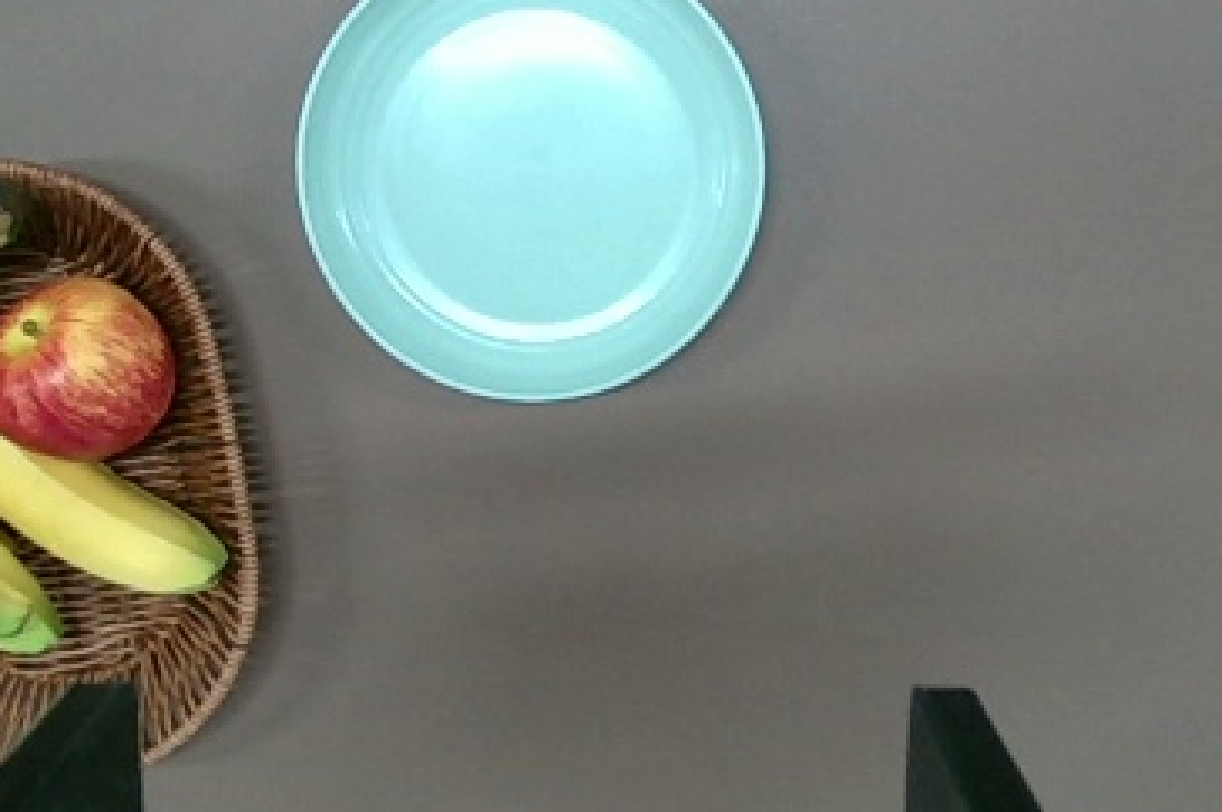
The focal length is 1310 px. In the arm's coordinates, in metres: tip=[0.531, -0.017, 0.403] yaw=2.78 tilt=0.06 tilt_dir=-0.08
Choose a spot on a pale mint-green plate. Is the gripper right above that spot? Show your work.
Pale mint-green plate: pixel (528, 149)
Spot straight below the gripper: (644, 268)
Gap right in the picture ~ -0.050 m
Gap up in the picture ~ 0.052 m
Picture right, in the arm's axes = (cos(yaw), sin(yaw)) = (cos(2.78), sin(2.78)) = (-0.935, 0.354)
Picture up, in the arm's axes = (-sin(yaw), cos(yaw)) = (-0.354, -0.935)
Move = gap right * picture right + gap up * picture up = -0.050 * (-0.935, 0.354) + 0.052 * (-0.354, -0.935) = (0.028, -0.066) m
New position = tip + move = (0.531, -0.017) + (0.028, -0.066) = (0.559, -0.083) m
Length of the move = sqrt(0.028**2 + (-0.066)**2) = 0.072 m
Lined up (within 0.02 m)? 0.072 >= 0.02, so no
